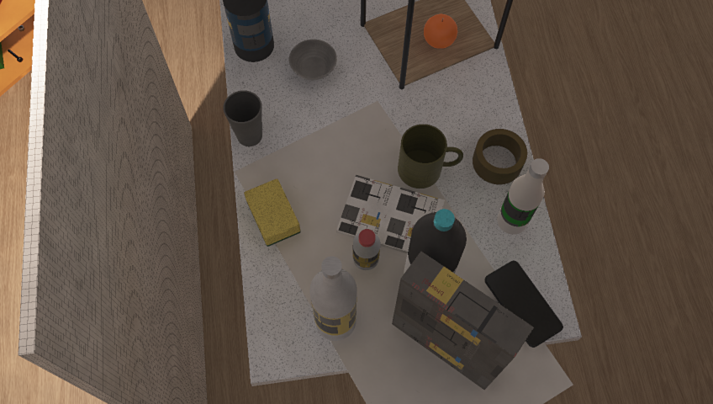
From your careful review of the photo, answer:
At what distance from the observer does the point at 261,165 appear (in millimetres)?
1482

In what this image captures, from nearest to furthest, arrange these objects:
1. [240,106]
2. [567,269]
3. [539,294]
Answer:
1. [539,294]
2. [240,106]
3. [567,269]

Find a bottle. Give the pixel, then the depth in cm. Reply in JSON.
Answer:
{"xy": [366, 250], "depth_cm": 131.3}

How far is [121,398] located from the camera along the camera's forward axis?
4.117 ft

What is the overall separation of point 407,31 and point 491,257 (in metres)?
0.458

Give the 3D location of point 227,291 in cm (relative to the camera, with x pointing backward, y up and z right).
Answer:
(-223.4, -27.3, -39.3)

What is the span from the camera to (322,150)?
1497 mm

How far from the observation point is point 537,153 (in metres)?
2.438

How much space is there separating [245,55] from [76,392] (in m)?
1.162

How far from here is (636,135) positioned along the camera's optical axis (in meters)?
2.468

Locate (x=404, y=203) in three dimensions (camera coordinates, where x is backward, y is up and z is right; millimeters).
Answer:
(-1436, -2, 95)

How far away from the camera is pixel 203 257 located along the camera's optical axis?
7.474 feet

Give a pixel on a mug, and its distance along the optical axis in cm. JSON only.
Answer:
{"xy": [424, 151], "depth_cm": 149.3}

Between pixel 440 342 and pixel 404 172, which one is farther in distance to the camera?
pixel 404 172

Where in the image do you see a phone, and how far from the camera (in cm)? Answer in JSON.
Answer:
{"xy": [524, 301], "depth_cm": 135.9}

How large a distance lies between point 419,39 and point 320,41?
0.720ft

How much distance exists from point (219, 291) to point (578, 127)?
4.267 ft

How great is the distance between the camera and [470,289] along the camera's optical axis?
3.610ft

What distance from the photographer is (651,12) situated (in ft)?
8.801

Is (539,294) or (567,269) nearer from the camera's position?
(539,294)
